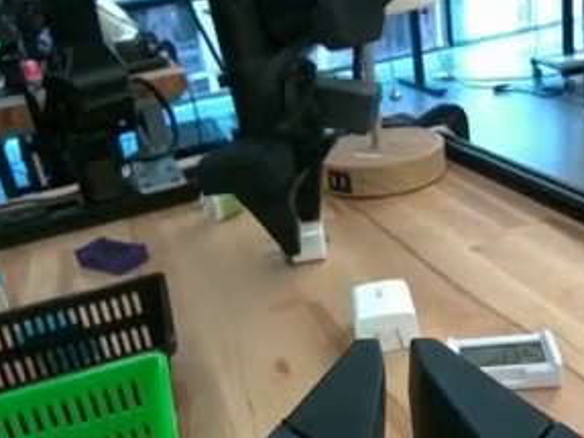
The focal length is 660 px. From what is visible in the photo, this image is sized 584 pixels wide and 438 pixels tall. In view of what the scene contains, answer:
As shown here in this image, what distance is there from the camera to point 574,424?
1.044 feet

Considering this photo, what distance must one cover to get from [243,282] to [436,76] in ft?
15.013

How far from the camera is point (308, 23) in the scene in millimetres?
440

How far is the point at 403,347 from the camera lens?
40.5cm

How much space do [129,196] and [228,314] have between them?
0.293 metres

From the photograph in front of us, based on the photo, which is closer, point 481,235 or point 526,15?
point 481,235

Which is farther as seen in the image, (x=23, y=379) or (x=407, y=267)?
(x=407, y=267)

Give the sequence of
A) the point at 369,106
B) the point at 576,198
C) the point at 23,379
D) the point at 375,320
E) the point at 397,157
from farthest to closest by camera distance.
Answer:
the point at 397,157 → the point at 576,198 → the point at 369,106 → the point at 23,379 → the point at 375,320

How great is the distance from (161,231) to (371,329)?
0.334m

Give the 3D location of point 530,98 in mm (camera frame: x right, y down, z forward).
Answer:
(1528, -767, 4199)

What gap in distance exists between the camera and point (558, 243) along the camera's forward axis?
504 millimetres

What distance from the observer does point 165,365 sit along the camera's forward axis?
1.090 feet

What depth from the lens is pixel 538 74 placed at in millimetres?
4204

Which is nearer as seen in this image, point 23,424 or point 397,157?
point 23,424

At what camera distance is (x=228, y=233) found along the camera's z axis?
2.111ft

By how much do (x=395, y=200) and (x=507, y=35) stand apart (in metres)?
4.612

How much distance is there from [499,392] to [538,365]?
29.3cm

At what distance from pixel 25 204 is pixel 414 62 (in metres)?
4.410

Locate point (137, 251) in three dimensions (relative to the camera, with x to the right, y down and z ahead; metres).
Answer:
(-0.138, 0.030, 0.614)

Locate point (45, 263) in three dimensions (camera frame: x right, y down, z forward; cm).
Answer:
(-23.2, 4.4, 65.1)

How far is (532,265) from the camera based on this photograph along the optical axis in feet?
1.565

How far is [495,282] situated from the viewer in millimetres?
465

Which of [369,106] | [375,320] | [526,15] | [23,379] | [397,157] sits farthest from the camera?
[526,15]
